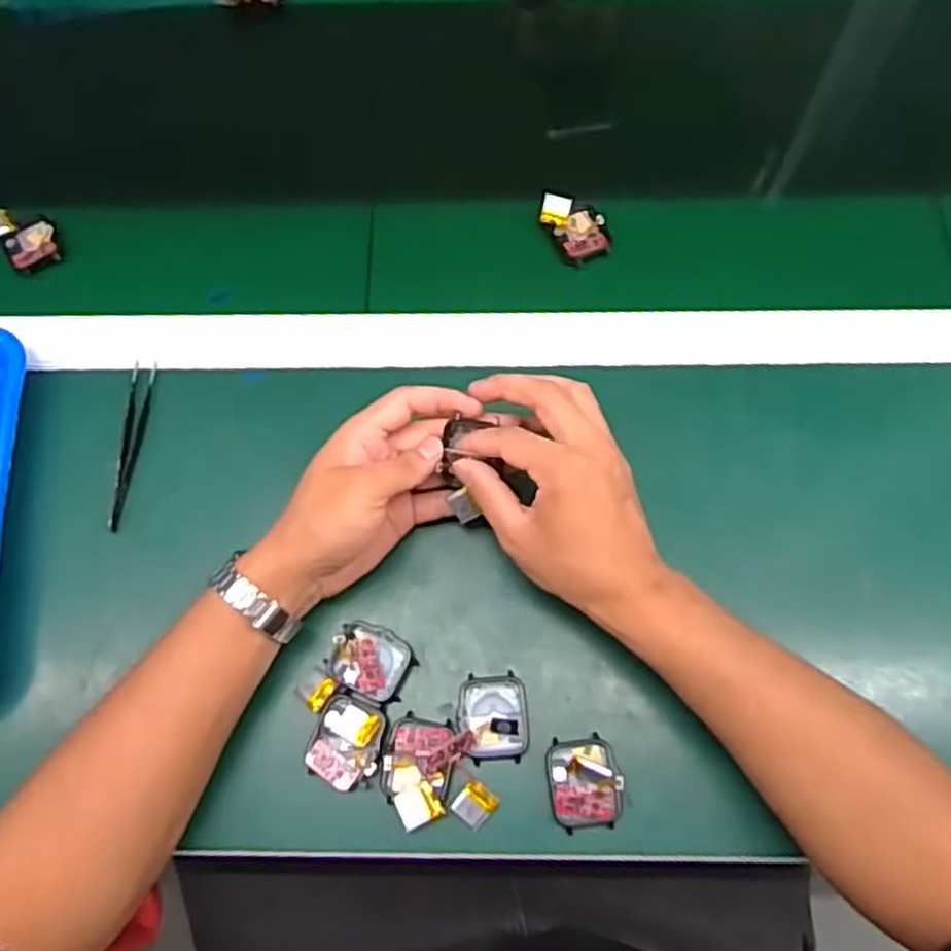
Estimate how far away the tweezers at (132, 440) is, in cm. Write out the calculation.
Edge pixels: (147, 371), (116, 532)
Real size across the line of sight ≈ 10.7 cm
Apparent size = √((147 − 116)² + (532 − 371)²) = 164 px
Focal length ≈ 790 px
Depth = focal length × real size ÷ apparent size = 790 × 10.7 ÷ 164 = 51.5 cm
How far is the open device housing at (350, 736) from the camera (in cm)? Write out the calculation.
Edge pixels: (364, 700), (331, 787)
Real size across the line of sight ≈ 5.2 cm
Apparent size = √((364 − 331)² + (787 − 700)²) = 93 px
Depth = focal length × real size ÷ apparent size = 790 × 5.2 ÷ 93 = 44.2 cm
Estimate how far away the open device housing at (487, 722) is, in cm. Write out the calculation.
Edge pixels: (491, 676), (491, 761)
Real size across the line of sight ≈ 4.9 cm
Apparent size = 761 − 676 = 85 px
Depth = focal length × real size ÷ apparent size = 790 × 4.9 ÷ 85 = 45.5 cm
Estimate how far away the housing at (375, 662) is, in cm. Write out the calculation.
Edge pixels: (332, 640), (406, 677)
Real size across the line of sight ≈ 4.8 cm
Apparent size = √((406 − 332)² + (677 − 640)²) = 83 px
Depth = focal length × real size ÷ apparent size = 790 × 4.8 ÷ 83 = 45.7 cm
